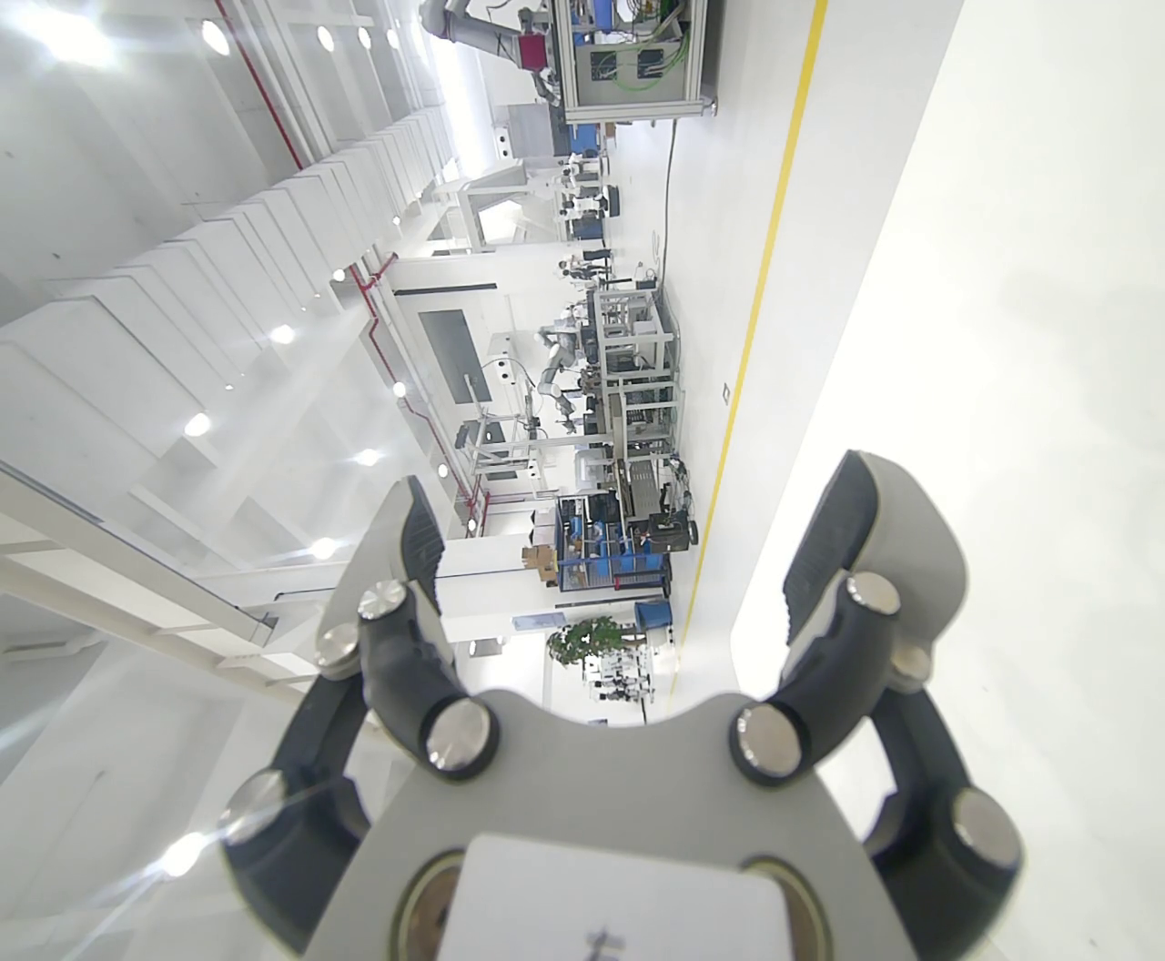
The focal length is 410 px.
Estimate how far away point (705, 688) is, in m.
4.005
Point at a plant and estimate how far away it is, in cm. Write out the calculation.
Position in the image: (596, 635)
Opposite edges: (548, 652), (620, 628)
Size in the image = √((620 − 548)² + (652 − 628)²) = 76 px
True size ≈ 112.8 cm
Distance from the camera = focal length × true size / size in the image = 410 × 112.8 / 76 = 608.5 cm
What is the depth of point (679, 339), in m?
4.048
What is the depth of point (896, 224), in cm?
32.7
